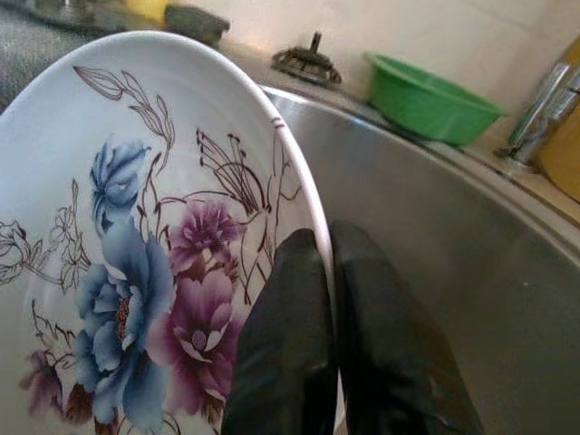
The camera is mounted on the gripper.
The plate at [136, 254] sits six inches from the camera.
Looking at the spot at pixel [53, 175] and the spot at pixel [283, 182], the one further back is the spot at pixel [53, 175].
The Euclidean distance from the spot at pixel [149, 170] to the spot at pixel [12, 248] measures three inches.
